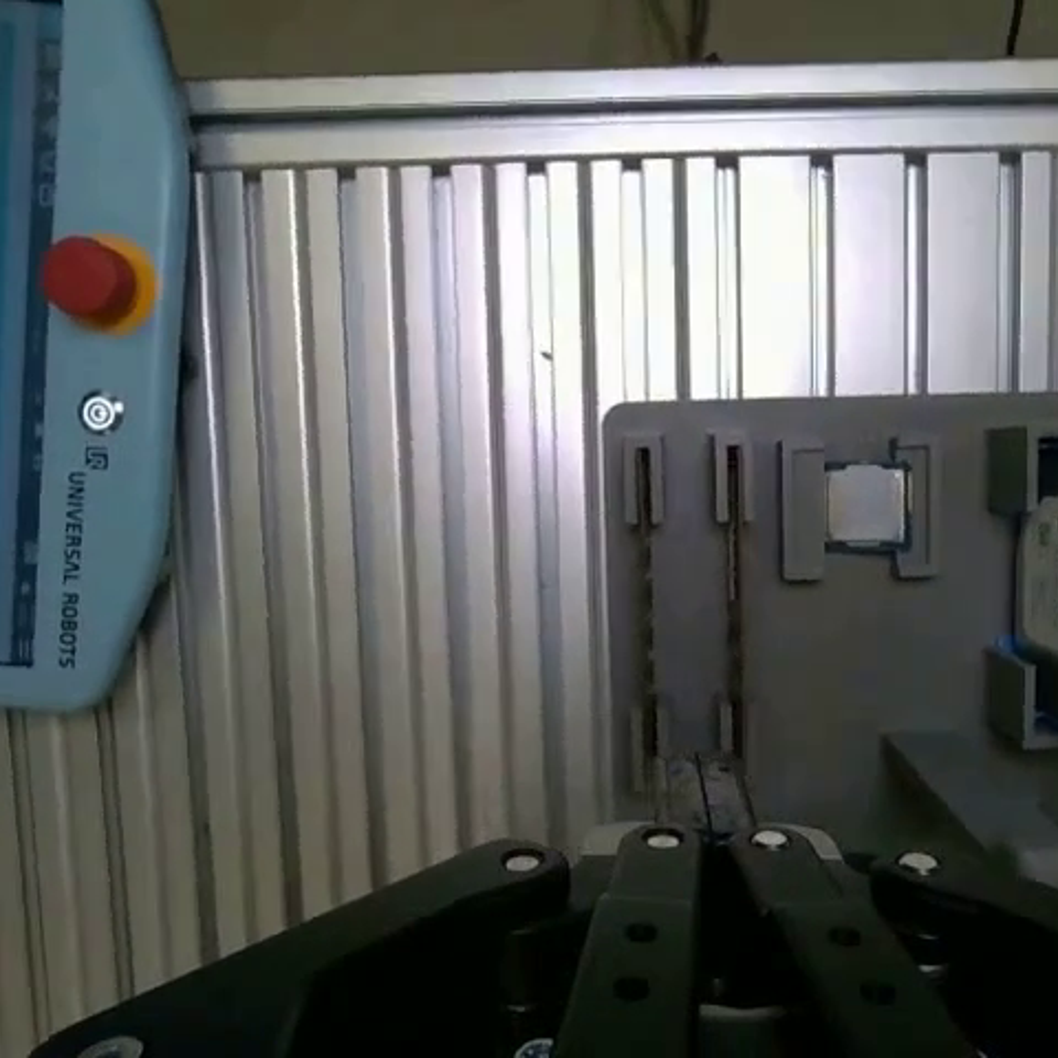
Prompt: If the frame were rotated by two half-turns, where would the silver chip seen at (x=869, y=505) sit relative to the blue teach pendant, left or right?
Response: Right.

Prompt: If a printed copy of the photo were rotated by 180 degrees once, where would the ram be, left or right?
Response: Left.

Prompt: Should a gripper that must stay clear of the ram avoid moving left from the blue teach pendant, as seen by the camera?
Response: No.

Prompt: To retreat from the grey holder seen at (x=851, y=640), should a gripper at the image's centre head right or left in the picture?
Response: Left.

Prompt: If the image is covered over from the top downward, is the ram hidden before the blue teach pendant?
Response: No.

